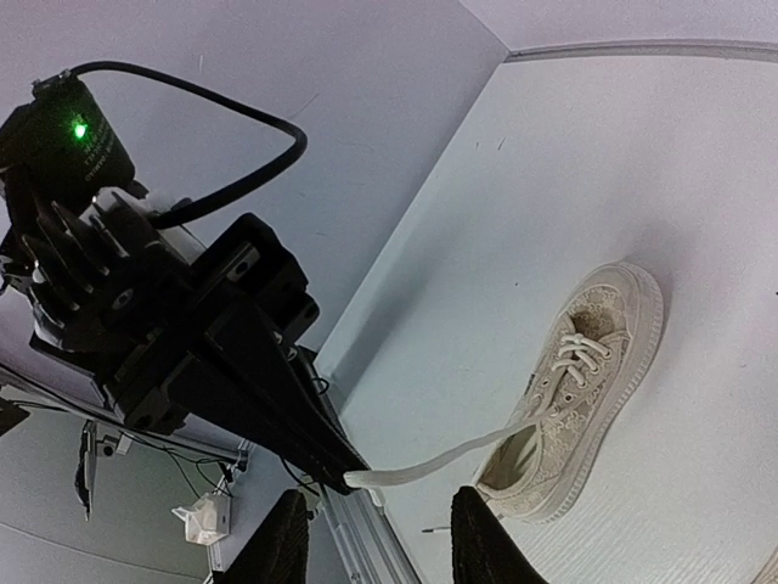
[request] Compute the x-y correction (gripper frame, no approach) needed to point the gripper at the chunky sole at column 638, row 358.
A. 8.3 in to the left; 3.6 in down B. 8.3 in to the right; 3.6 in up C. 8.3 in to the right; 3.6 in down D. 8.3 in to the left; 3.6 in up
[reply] C
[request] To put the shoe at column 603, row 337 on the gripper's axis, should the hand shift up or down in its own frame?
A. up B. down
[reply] B
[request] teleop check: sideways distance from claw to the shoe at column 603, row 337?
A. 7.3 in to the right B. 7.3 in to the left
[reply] A
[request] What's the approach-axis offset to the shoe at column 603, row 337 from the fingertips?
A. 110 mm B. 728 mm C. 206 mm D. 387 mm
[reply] C
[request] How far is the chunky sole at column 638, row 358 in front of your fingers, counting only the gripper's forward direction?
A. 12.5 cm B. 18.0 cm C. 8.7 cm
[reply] B
